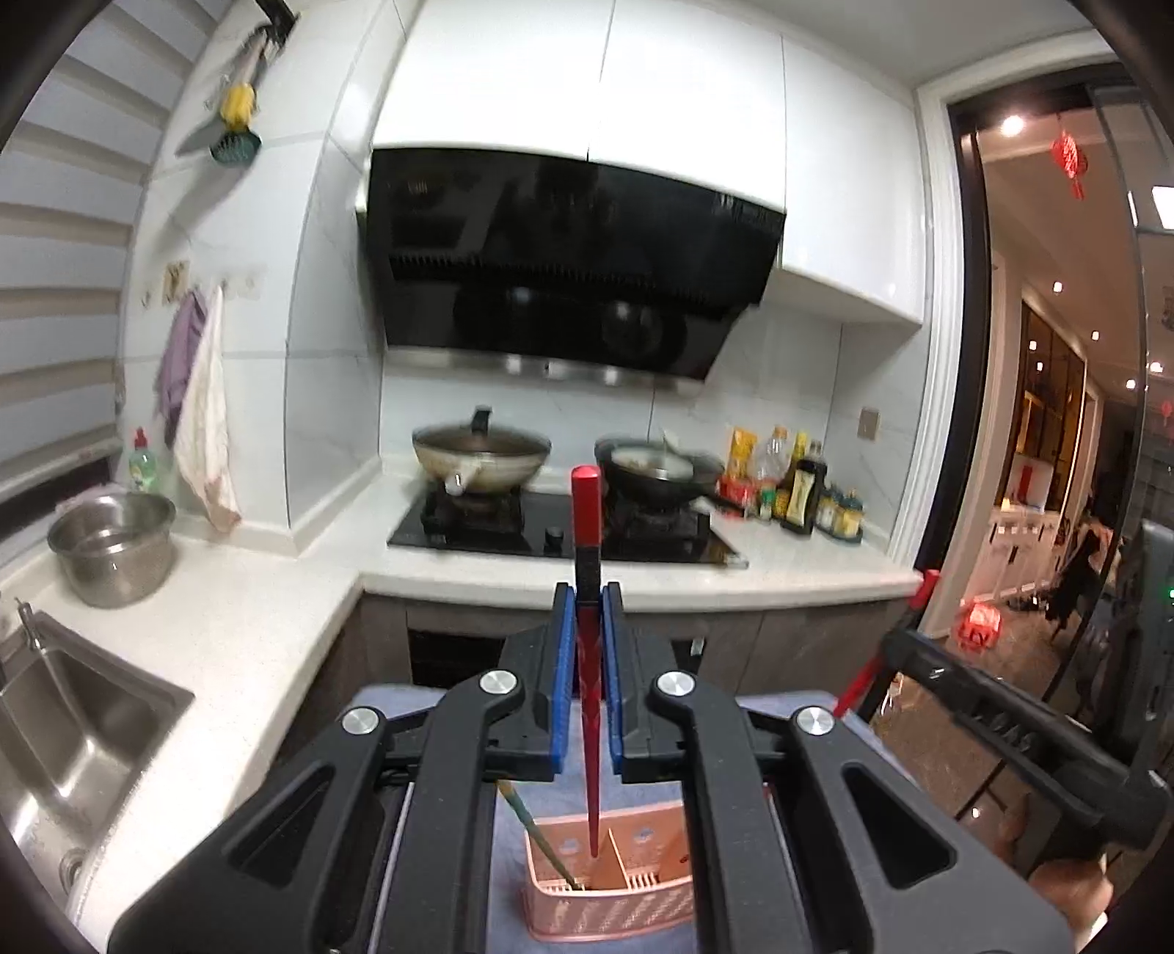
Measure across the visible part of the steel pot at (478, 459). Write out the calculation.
True size ≈ 17.6 cm
Edges: (471, 418), (499, 493)
Size in pixels = sqrt((499 - 471)^2 + (493 - 418)^2) = 80 px
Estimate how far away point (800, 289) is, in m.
1.02
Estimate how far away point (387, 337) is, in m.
1.07
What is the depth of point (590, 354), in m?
1.16
